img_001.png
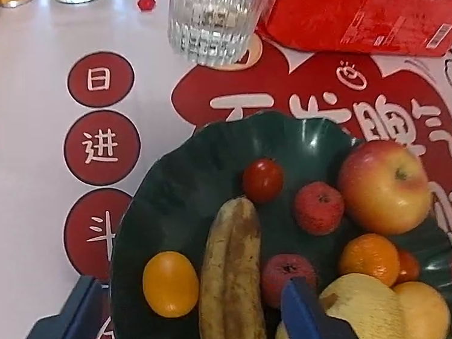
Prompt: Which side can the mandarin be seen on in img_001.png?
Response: right

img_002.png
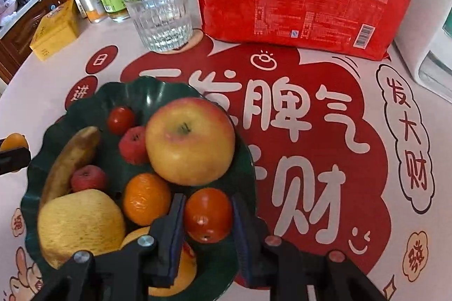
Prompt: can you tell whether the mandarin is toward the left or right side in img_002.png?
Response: left

